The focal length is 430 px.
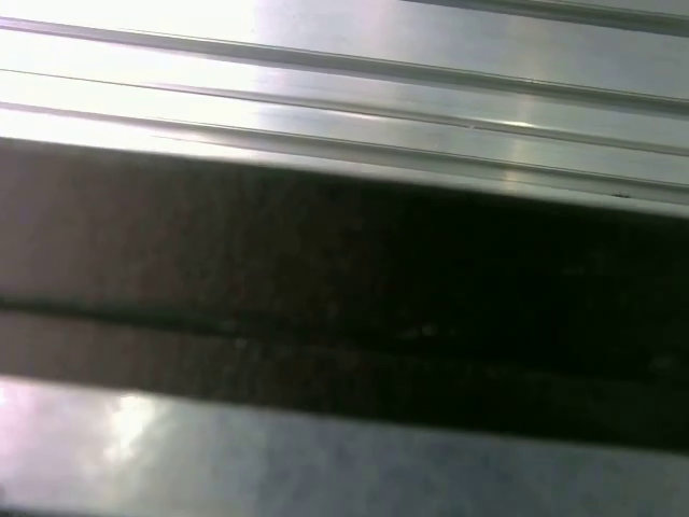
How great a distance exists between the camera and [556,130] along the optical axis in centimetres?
19.8

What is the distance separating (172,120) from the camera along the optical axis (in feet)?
0.65

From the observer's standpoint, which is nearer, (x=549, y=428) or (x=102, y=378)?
(x=102, y=378)

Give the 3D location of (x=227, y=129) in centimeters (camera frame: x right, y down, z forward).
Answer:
(-5.3, -6.2, 19.8)

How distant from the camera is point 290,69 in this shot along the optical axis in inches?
7.79

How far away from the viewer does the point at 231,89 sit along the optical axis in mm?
198

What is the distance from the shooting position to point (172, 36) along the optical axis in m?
0.20

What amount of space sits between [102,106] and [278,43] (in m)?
0.09

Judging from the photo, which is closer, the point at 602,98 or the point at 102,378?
the point at 102,378

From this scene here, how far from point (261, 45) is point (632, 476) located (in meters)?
0.25

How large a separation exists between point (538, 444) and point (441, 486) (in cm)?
5.4

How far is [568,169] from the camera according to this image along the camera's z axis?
0.20 m

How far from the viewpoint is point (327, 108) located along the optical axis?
0.20 metres

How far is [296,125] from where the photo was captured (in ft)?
0.65

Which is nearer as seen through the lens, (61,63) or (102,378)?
(102,378)

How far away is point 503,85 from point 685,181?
97 mm

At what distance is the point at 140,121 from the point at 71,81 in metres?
0.04

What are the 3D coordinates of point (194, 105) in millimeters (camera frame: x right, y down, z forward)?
(-69, -74, 198)

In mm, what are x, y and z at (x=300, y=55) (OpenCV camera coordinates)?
(-19, -96, 197)

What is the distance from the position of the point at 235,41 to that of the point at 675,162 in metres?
0.21

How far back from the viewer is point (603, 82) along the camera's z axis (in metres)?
0.20
